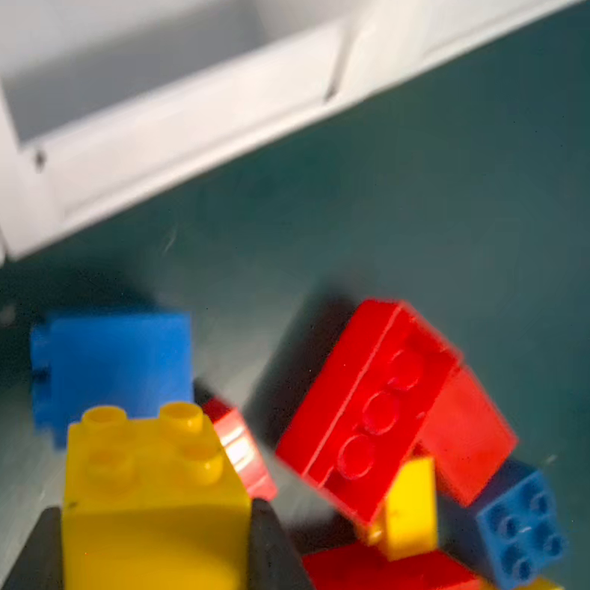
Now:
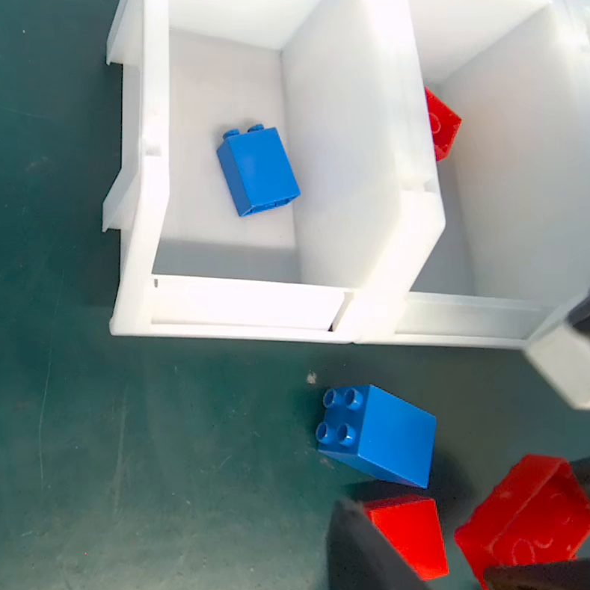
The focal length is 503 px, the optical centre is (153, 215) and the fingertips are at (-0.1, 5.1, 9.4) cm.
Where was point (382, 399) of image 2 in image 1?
[76, 342]
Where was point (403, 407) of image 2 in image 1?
[120, 333]
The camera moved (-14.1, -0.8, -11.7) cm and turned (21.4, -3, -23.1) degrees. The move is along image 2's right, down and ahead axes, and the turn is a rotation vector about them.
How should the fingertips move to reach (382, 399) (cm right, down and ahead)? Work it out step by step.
Match in image 1: (76, 342)
Lens distortion: small
Without the rotation = (76, 342) rotated by (-21.4, 3, 23.1) degrees = (-1, 520)
Shift in x = -1 - 382 = -383 px
Pixels from centre = -1 - 153 = -154 px
Depth = (focal length × move right - pixels from centre × move ahead) / shift = (503 × (-14.1) - (-154) × (-11.7)) / (-383) = (-7092.3 - 1801.8) / (-383) = -8894.1 / (-383) = 23.2 cm
Right of the camera ≈ 10.6 cm
Down from the camera ≈ 7.9 cm
Offset = (right, down, depth) - fingertips = (10.6, 7.9, 23.2) - (-0.1, 5.1, 9.4) = (10.7, 2.8, 13.8) cm
If I closed now, would that point be between the fingertips? no
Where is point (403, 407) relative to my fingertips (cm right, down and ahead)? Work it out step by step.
Match in image 1: (120, 333)
Lens distortion: small
Without the rotation = (120, 333) rotated by (-21.4, 3, 23.1) degrees = (50, 532)
Shift in x = 50 - 403 = -353 px
Pixels from centre = 50 - 153 = -103 px
Depth = (focal length × move right - pixels from centre × move ahead) / shift = (503 × (-14.1) - (-103) × (-11.7)) / (-353) = (-7092.3 - 1205.1) / (-353) = -8297.4 / (-353) = 23.5 cm
Right of the camera ≈ 11.7 cm
Down from the camera ≈ 8.4 cm
Offset = (right, down, depth) - fingertips = (11.7, 8.4, 23.5) - (-0.1, 5.1, 9.4) = (11.8, 3.3, 14.1) cm
If I closed now, would that point be between the fingertips? no
